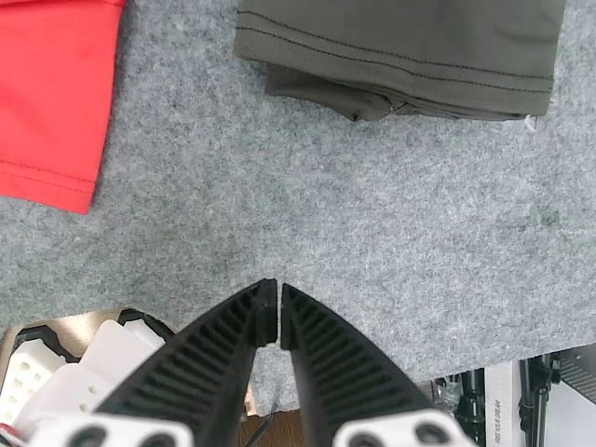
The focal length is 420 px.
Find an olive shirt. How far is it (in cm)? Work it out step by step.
Pixel: (410, 47)
Edges: (256, 60), (554, 60)
Size in pixels = 554 − 256 = 298 px
Real size ≈ 14.2 cm
Depth = focal length × real size ÷ size in pixels = 420 × 14.2 ÷ 298 = 20.0 cm
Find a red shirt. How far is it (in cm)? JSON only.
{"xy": [47, 93], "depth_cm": 20.4}
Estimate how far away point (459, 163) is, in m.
0.252
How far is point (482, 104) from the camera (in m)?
0.205
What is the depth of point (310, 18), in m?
0.194
